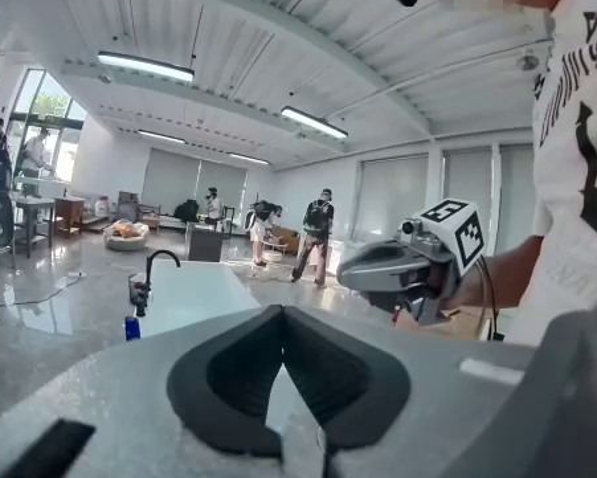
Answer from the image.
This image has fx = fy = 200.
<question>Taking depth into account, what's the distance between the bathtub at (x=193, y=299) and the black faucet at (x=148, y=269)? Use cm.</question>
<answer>35.9 cm.</answer>
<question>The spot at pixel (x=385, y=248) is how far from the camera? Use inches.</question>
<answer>10.3 in.</answer>
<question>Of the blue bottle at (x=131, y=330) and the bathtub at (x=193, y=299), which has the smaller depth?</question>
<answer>The blue bottle.</answer>
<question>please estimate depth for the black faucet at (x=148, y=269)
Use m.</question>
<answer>1.093 m.</answer>
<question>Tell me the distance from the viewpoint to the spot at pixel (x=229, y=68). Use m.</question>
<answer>1.919 m.</answer>
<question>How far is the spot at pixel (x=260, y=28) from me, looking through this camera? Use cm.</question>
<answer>128.5 cm.</answer>
